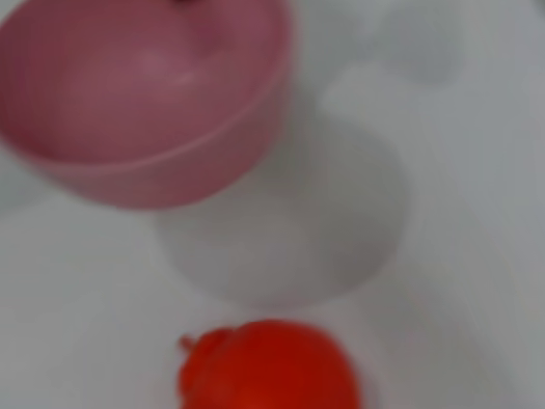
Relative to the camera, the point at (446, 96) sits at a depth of 0.411 m.
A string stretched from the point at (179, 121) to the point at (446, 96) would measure 0.179 m.
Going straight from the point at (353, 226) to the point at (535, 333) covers 0.107 m.
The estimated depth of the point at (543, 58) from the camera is 0.420 m.
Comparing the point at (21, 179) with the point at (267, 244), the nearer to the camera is the point at (267, 244).
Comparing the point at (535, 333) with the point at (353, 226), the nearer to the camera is the point at (535, 333).
